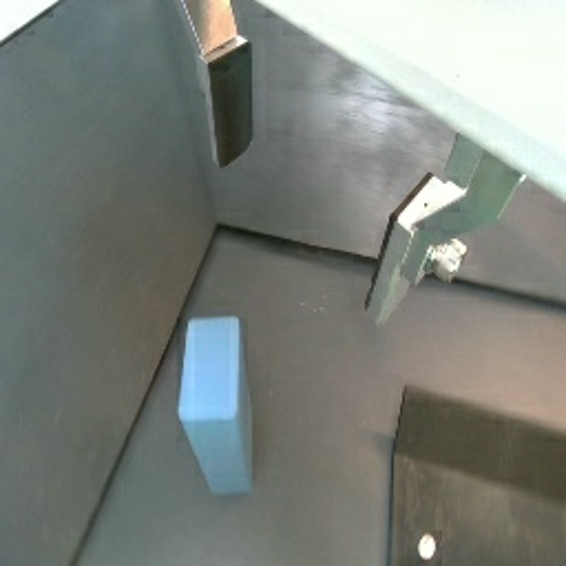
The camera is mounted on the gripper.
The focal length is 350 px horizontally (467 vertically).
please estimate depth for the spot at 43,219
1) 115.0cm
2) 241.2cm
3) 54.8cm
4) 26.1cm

4

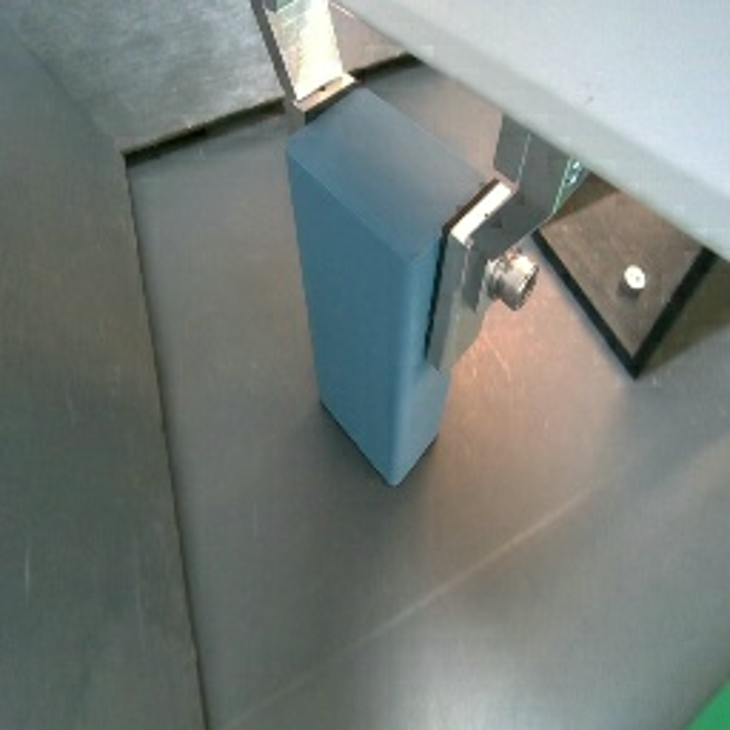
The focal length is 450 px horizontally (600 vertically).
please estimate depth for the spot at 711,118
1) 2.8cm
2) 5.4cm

2

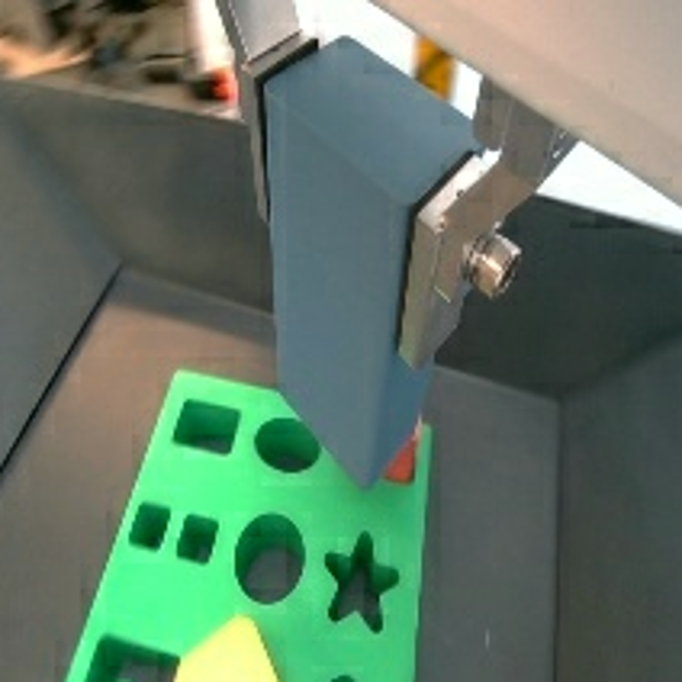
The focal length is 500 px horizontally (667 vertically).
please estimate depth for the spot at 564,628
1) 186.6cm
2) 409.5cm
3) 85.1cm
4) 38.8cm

4

